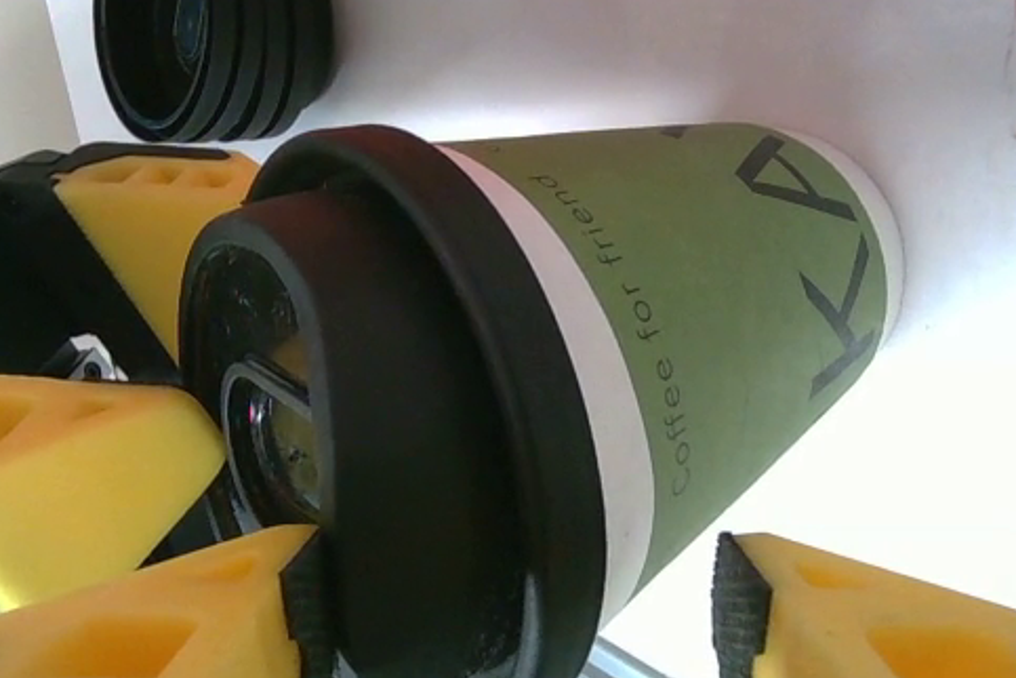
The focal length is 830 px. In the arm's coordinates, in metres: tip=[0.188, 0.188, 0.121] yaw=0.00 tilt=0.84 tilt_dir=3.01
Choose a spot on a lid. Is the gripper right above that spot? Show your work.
Lid: pixel (419, 401)
Spot straight below the gripper: (529, 567)
Error right in the picture ≈ -0.008 m
Error up in the picture ≈ 0.021 m
Picture right, in the arm's axes = (cos(yaw), sin(yaw)) = (cos(0.00), sin(0.00)) = (1.000, 0.000)
Picture up, in the arm's axes = (-sin(yaw), cos(yaw)) = (0.000, 1.000)
Move = error right × picture right + error up × picture up = -0.008 × (1.000, 0.000) + 0.021 × (0.000, 1.000) = (-0.008, 0.021) m
Goal = tip + move = (0.188, 0.188) + (-0.008, 0.021) = (0.180, 0.209) m
Length of the move = √((-0.008)² + 0.021²) = 0.022 m
Lined up (within 0.02 m)? 0.022 ≥ 0.02, so no
